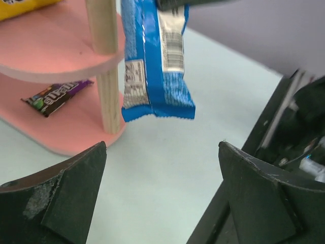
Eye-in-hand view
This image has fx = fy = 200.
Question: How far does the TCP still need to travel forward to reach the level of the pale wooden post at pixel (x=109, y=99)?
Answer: 0.132 metres or so.

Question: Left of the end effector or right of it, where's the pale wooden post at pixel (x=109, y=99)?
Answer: For the pale wooden post at pixel (x=109, y=99), it's left.

